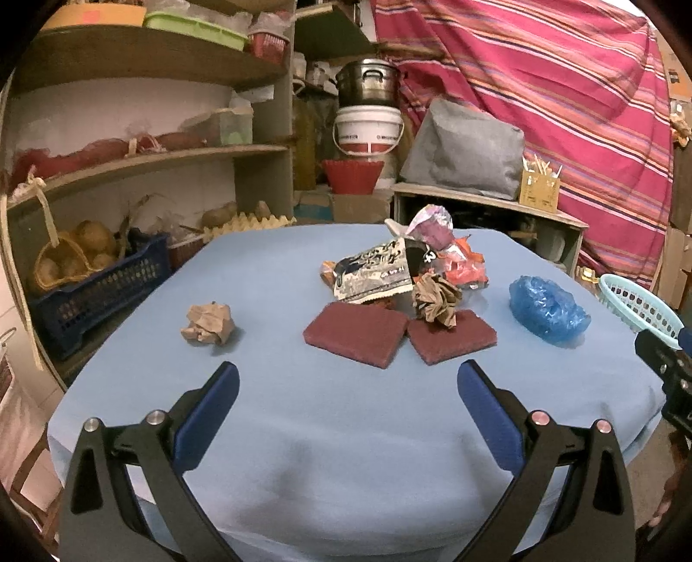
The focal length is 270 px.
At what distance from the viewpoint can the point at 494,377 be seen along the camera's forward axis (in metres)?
0.196

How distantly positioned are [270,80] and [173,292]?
2.694 feet

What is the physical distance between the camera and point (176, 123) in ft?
1.952

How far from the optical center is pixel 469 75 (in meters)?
0.862

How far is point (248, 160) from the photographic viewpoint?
883mm

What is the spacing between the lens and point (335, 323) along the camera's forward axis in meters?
0.252

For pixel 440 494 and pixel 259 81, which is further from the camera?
pixel 259 81

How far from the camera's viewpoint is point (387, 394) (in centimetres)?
19.1

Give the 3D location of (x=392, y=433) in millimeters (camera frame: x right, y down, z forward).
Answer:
(31, 102, 159)

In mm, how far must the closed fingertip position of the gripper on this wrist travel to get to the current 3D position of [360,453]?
76

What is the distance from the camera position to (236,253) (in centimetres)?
46.9

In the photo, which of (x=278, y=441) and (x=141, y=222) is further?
(x=141, y=222)

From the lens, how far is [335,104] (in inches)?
41.97

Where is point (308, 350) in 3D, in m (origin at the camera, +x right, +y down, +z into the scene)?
(-0.035, 0.061, 0.238)

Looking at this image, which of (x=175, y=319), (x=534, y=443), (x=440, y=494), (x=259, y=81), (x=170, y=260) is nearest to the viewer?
(x=534, y=443)

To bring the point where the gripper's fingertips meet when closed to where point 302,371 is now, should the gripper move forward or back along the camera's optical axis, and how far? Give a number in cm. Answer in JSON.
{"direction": "forward", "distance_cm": 8.4}

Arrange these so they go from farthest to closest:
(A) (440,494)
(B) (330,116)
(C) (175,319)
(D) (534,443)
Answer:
1. (B) (330,116)
2. (C) (175,319)
3. (A) (440,494)
4. (D) (534,443)

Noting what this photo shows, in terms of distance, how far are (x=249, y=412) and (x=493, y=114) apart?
1.368 metres

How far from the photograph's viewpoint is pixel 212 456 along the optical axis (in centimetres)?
13.3

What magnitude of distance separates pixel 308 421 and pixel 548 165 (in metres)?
1.347

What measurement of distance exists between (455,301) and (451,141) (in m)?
0.851

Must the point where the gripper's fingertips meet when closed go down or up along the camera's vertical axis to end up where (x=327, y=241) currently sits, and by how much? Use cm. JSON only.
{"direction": "up", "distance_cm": 11.4}

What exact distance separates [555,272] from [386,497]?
0.487 m

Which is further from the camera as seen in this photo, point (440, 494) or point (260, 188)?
point (260, 188)

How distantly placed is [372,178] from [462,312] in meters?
0.751

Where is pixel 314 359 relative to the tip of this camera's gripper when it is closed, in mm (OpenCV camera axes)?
(-28, 32, 96)

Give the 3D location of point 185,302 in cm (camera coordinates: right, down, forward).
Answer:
(-21.6, 2.5, 31.2)
